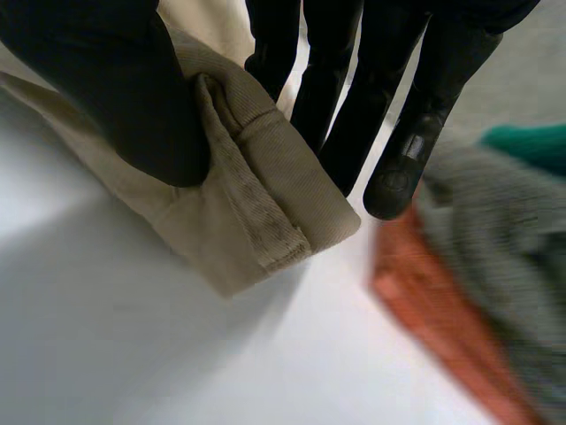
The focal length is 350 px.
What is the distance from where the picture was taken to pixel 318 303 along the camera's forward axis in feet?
0.67

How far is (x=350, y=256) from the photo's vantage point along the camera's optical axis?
0.26 metres

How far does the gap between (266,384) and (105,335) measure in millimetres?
71

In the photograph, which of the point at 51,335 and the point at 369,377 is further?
the point at 369,377

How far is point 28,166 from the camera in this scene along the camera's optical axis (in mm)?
146

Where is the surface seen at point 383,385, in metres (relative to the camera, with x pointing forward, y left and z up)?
(0.196, -0.059, -0.100)

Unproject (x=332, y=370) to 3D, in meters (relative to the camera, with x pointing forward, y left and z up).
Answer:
(0.180, -0.027, -0.083)

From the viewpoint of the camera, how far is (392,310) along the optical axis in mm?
238

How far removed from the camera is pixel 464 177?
8.06 inches

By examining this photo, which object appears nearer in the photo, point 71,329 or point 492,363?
point 71,329

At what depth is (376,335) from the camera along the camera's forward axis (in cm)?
21.8

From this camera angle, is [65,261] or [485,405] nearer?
[65,261]

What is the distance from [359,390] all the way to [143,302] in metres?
0.12

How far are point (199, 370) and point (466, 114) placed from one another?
598mm

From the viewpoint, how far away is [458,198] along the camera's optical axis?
0.20 meters

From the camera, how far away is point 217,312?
16.0cm

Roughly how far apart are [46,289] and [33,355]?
2.3cm

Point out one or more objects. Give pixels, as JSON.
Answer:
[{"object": "hemmed cuff", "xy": [265, 207]}]
